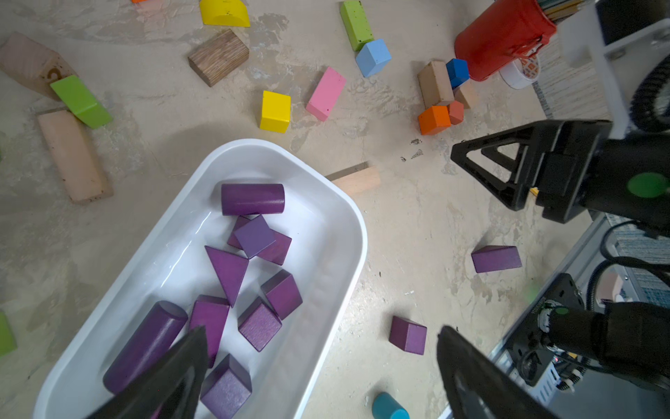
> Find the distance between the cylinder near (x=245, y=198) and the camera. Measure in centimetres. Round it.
22
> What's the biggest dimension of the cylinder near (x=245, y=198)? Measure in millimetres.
58
